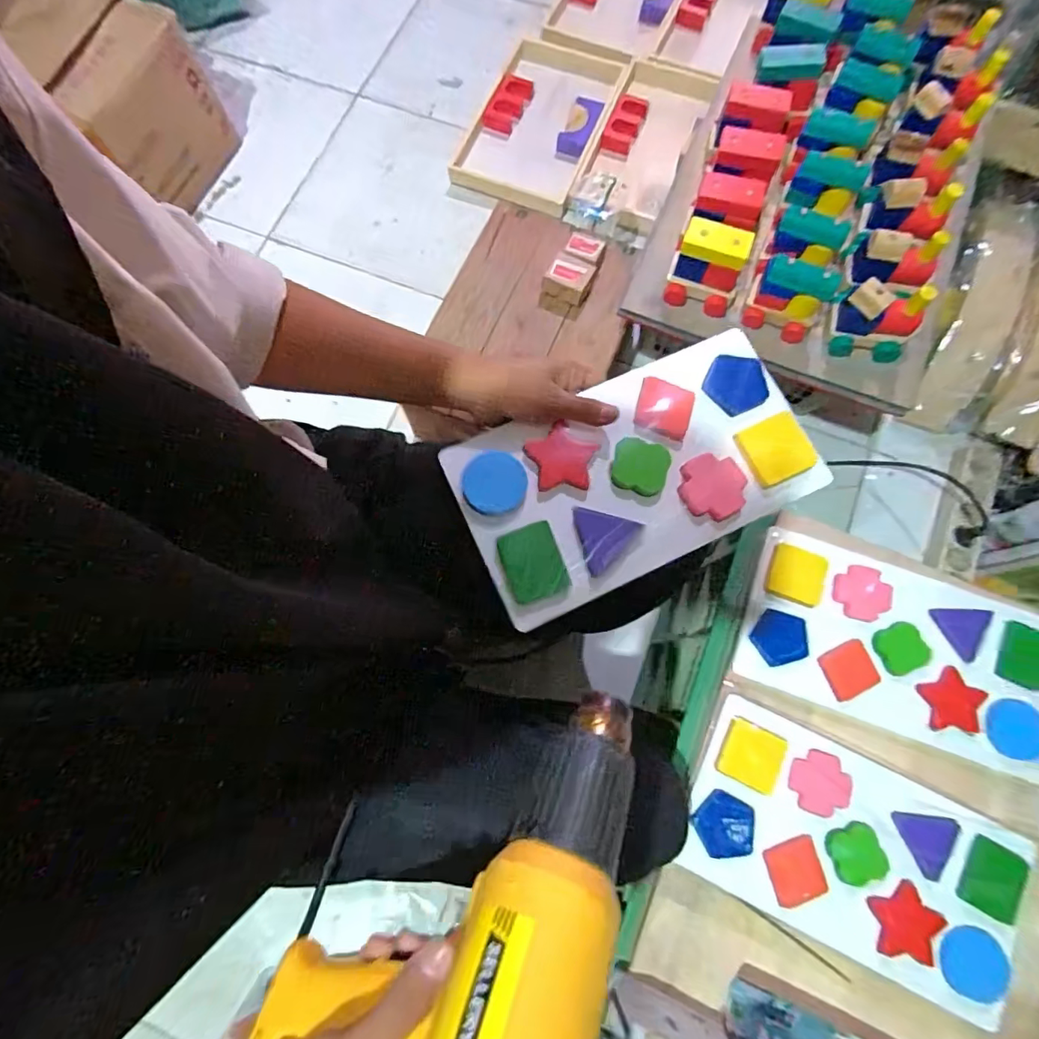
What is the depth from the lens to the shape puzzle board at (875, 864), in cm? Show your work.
Edges: (694, 779), (1014, 941)
Physical span across the view ≈ 32.5 cm
Span in the image = √((1014 − 694)² + (941 − 779)²) = 359 px
Focal length ≈ 530 px
Depth = focal length × physical span / span in the image = 530 × 32.5 / 359 = 48.0 cm
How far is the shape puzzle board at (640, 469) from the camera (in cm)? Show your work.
Edges: (476, 548), (791, 407)
Physical span across the view ≈ 28.6 cm
Span in the image = √((791 − 476)² + (548 − 407)²) = 345 px
Depth = focal length × physical span / span in the image = 530 × 28.6 / 345 = 43.9 cm
